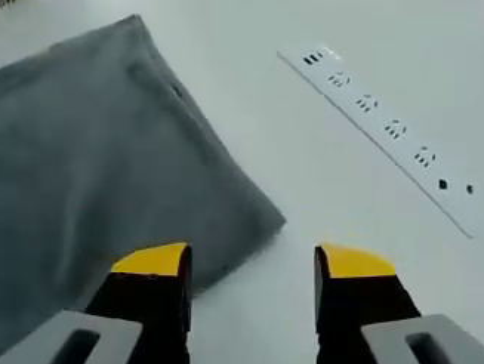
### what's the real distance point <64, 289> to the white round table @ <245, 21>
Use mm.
The distance is about 373 mm.

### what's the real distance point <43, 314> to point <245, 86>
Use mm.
The distance is about 289 mm.

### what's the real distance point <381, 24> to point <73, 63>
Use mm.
The distance is about 431 mm.

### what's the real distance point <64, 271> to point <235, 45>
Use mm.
The distance is about 306 mm.

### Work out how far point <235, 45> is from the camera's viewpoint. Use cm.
Point <235, 45> sits about 34.8 cm away.

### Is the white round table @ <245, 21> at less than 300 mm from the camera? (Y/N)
N

